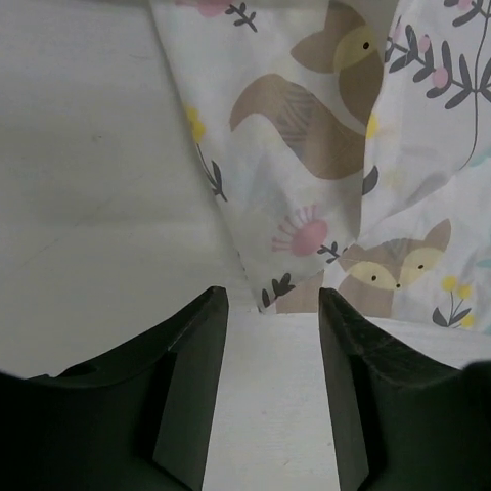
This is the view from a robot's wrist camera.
Euclidean distance to the cloth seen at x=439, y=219 from fingertips: 9 centimeters.
